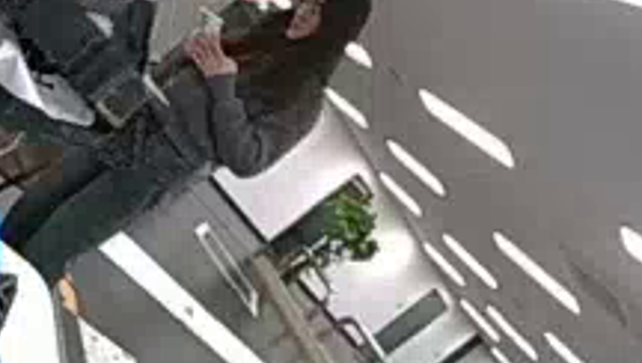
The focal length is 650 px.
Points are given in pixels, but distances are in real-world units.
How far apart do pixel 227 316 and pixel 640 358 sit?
3.413 meters

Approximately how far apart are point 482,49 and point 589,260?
1.968 meters

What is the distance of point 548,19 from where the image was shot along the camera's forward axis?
3.519m

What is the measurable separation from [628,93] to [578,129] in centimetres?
67.7

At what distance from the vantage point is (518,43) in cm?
393.6

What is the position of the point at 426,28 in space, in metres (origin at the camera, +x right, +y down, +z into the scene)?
(0.774, -1.153, 4.885)

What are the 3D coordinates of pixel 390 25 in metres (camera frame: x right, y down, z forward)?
(0.568, -1.311, 5.415)

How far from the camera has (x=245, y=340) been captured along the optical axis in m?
5.498

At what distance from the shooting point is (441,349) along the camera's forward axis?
9.850 metres

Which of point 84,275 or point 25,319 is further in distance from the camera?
point 84,275

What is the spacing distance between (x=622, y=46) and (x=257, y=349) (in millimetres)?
3787

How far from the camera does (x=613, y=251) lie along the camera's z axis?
4.826 m

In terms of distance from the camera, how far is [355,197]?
343.38 inches

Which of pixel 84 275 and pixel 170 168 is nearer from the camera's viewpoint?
pixel 170 168

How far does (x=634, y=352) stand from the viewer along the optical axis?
19.157 ft

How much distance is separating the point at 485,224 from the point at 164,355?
419.8 cm

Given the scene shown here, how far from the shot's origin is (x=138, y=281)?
12.827 feet

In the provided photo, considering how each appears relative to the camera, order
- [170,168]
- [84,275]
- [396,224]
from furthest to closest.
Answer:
[396,224]
[84,275]
[170,168]

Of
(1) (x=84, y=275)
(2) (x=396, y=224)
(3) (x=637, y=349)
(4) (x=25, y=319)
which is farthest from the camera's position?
(2) (x=396, y=224)

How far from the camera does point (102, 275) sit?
11.104 feet

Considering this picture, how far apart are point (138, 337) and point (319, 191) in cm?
562.1

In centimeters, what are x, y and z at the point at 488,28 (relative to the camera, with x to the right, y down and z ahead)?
(103.7, -96.8, 413.4)
